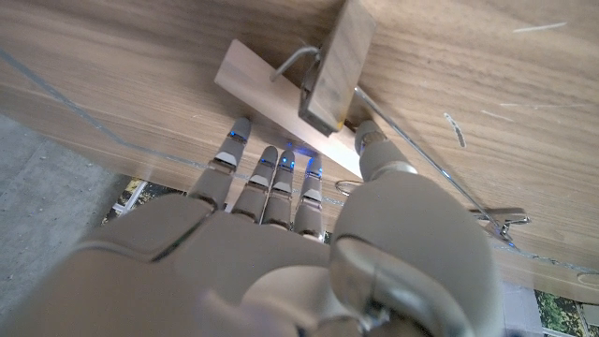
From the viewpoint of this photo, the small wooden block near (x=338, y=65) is eighty-three millimetres away.
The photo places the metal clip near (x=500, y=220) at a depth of two hundred twenty-six millimetres.
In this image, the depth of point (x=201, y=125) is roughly two hundred eight millimetres.
